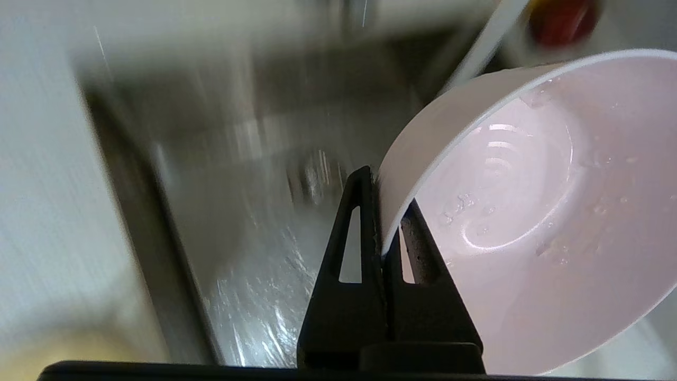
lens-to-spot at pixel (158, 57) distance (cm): 37.7
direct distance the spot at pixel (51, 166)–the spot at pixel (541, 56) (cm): 56.3
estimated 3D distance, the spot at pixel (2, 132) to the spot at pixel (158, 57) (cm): 15.8
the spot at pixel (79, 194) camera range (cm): 29.6
